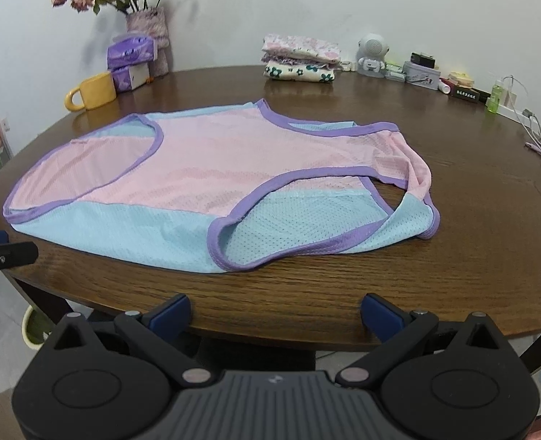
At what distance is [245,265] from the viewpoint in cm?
16.5

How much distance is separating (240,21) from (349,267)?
2.665 ft

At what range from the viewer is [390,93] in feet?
1.669

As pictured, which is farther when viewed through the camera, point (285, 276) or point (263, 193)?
point (263, 193)

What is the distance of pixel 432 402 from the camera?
3.8 centimetres

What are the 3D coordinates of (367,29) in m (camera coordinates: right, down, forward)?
(0.279, -0.565, 0.614)

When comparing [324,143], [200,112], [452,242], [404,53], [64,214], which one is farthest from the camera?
[404,53]

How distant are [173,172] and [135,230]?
0.273 ft

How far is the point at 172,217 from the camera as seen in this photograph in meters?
0.205

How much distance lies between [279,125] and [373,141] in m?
0.121

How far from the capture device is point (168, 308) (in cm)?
10.6

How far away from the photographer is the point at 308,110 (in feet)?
1.278

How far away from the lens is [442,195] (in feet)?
0.757

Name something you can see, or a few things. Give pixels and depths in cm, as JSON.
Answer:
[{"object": "small white speaker", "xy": [373, 55], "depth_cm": 61.4}, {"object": "yellow mug", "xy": [92, 91], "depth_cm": 50.7}]

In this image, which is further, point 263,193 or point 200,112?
point 200,112

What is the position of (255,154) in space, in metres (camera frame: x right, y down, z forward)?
(-0.016, -0.069, 0.278)

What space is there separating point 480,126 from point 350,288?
0.521 meters

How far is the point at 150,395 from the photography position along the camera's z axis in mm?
44
